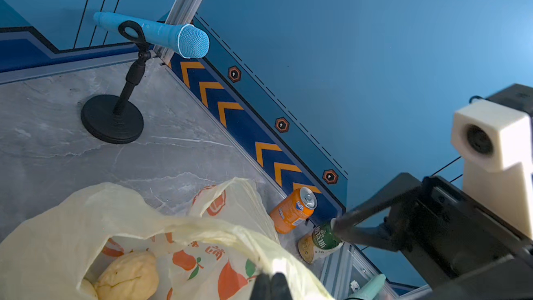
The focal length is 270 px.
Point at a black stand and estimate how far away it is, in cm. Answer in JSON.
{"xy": [111, 118], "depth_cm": 56.5}
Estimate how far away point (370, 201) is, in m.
0.23
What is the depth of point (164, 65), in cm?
80.3
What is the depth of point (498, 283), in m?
0.15
